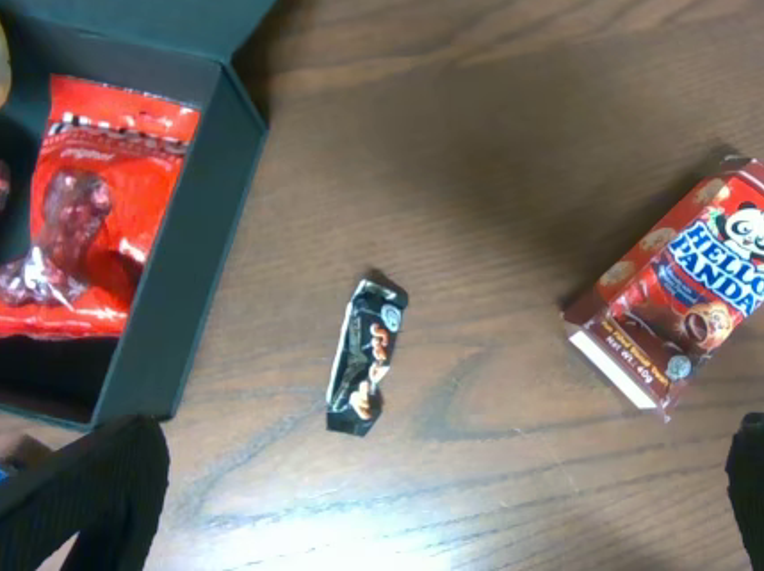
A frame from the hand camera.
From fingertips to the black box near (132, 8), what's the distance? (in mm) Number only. 296
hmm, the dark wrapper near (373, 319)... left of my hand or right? left
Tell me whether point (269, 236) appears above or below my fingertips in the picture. above
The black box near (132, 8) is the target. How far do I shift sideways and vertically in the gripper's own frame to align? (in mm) 160 to the left and 61 up
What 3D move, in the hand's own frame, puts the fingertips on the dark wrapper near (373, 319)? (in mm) 41 to the left, 95 down and 199 forward
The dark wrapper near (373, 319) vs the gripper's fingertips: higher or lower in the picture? higher
